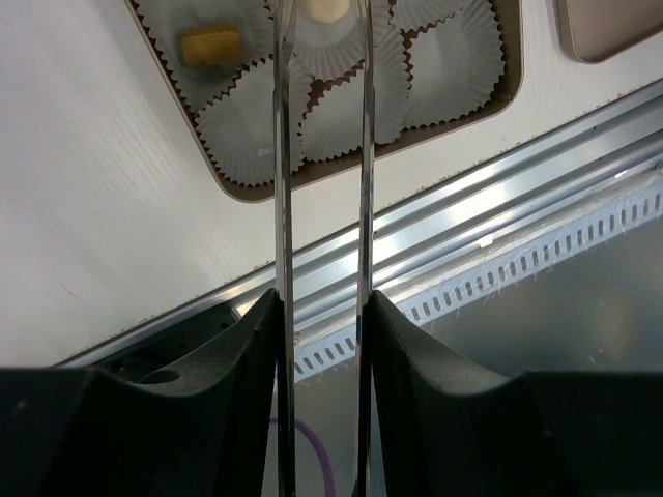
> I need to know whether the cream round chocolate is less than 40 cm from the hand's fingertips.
yes
